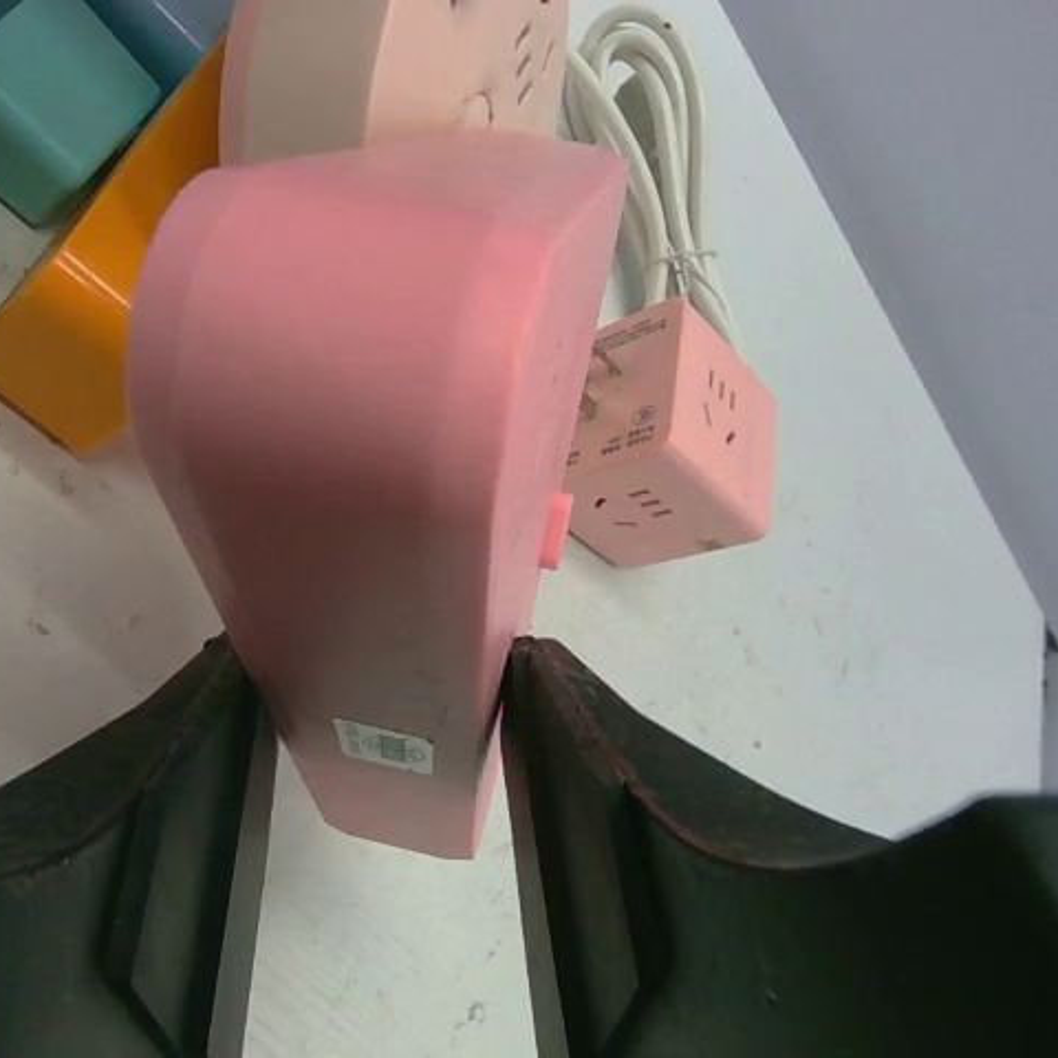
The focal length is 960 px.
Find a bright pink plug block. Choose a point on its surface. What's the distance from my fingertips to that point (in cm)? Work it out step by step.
Where the fingertips would meet: at (385, 645), depth ≈ 14.9 cm
Bright pink plug block: at (675, 441), depth ≈ 27.5 cm
Ahead = object depth − fingertip depth = 27.5 − 14.9 = 12.6 cm
Right of the fingertips ≈ 8.1 cm
Down from the fingertips ≈ -4.3 cm
Total distance = √(ahead² + right² + down²) = √(12.6² + 8.1² + (-4.3)²) = 15.6 cm
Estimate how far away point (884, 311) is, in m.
0.657
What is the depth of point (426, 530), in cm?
8.2
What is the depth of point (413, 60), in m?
0.152
